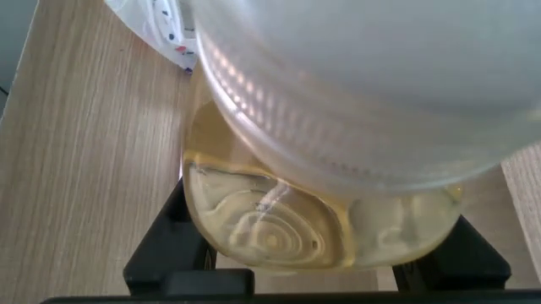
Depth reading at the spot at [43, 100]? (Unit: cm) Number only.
23.8
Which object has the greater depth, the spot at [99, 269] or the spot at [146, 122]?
spot at [146, 122]
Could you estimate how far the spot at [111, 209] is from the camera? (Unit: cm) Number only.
24.5
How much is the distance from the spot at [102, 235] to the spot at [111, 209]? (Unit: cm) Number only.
2.2
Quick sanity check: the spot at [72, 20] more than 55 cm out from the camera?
No.
